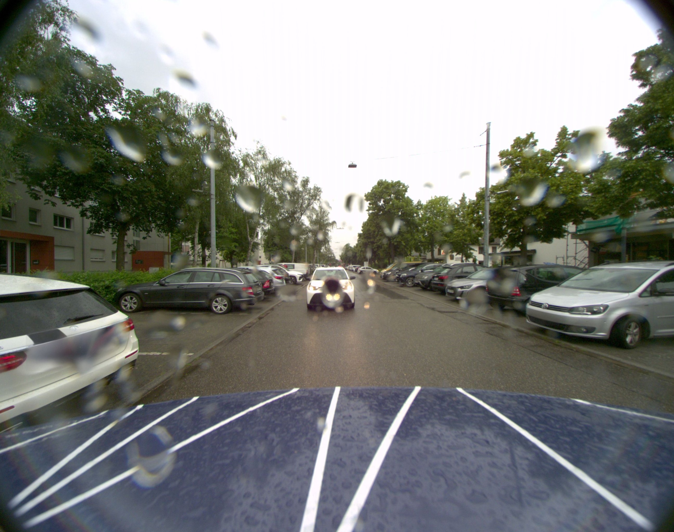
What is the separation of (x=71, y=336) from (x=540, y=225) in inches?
978

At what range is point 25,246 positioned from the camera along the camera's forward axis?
1526 cm

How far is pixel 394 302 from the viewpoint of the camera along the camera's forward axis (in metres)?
10.6

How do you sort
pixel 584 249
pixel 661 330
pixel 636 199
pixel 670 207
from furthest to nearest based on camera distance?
pixel 584 249
pixel 670 207
pixel 636 199
pixel 661 330

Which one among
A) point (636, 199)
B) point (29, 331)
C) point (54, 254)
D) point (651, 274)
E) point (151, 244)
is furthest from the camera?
point (151, 244)

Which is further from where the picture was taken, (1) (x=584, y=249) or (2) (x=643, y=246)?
(1) (x=584, y=249)

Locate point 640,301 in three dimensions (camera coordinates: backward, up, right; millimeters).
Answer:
(-4461, -613, 5703)

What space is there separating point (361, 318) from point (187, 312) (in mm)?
5489

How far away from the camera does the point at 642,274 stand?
4.90m

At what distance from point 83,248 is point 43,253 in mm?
8694

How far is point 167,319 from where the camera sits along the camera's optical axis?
7221mm

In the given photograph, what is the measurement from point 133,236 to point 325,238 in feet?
84.3

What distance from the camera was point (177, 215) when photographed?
2080cm

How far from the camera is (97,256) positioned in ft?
79.9

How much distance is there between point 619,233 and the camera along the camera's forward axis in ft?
52.2

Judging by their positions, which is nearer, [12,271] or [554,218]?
[12,271]

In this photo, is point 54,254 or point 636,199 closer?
point 636,199

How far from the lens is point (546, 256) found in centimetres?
2700

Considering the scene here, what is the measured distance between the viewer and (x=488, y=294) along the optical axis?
27.1 ft

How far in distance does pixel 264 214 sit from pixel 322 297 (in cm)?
2657

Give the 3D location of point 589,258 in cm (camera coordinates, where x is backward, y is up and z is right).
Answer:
(-1910, 85, 2031)

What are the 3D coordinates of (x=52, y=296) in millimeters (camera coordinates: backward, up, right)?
(-2373, -276, -2863)

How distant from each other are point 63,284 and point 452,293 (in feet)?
42.7
